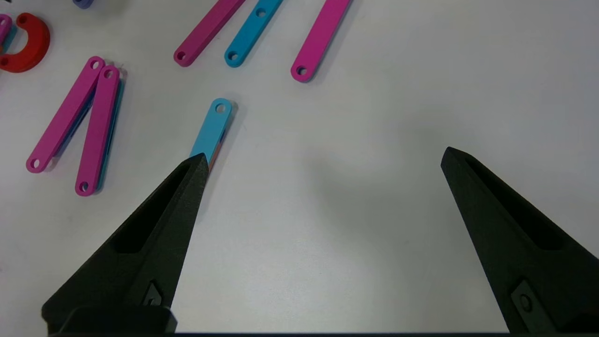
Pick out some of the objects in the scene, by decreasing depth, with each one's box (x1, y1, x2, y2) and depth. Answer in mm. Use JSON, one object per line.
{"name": "red curved plastic piece", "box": [0, 13, 50, 73], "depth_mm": 322}
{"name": "magenta plastic strip", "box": [26, 56, 105, 173], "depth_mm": 297}
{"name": "blue plastic strip", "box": [224, 0, 283, 67], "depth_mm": 295}
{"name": "magenta plastic strip", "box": [174, 0, 245, 67], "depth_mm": 293}
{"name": "magenta plastic strip", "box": [75, 66, 120, 196], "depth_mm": 284}
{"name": "blue plastic strip", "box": [190, 98, 233, 166], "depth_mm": 271}
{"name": "magenta plastic strip", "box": [291, 0, 351, 82], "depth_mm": 270}

